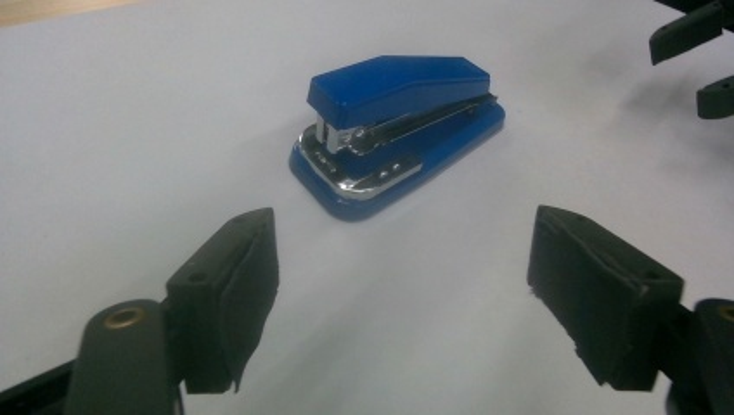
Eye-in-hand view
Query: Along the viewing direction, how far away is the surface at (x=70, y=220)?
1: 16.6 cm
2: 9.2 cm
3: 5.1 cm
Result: 1
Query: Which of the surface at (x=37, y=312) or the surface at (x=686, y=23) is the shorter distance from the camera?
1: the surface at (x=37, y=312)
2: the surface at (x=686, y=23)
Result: 1
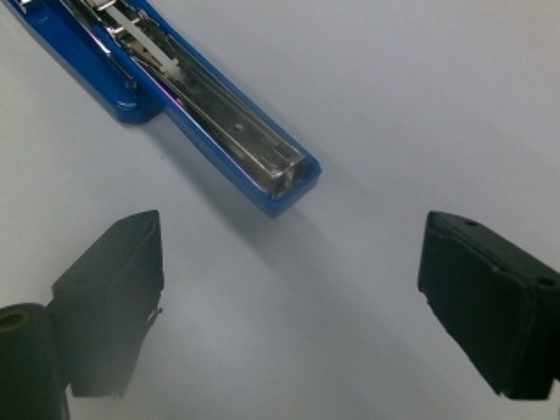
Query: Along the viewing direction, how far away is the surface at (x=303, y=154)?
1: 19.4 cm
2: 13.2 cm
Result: 2
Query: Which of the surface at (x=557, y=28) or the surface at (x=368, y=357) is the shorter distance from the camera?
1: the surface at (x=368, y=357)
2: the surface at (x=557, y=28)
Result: 1
